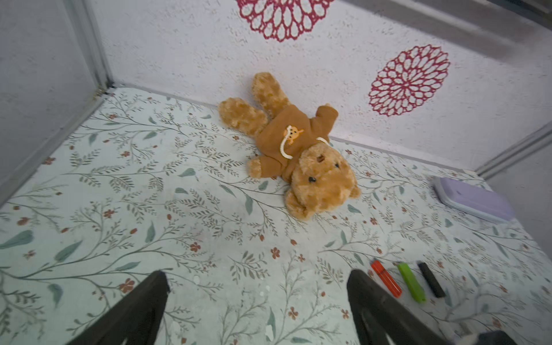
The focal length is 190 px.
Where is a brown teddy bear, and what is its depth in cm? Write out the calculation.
Position in the image: (300, 157)
Edges: (258, 73), (326, 211)
Size in the image = sqrt((326 - 258)**2 + (211 - 73)**2) = 154 px
True size ~ 30.4 cm
Distance = focal length * true size / size in the image = 190 * 30.4 / 154 = 37.5 cm
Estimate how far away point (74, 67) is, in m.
0.424
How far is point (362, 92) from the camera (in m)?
0.494
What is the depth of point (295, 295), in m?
0.289
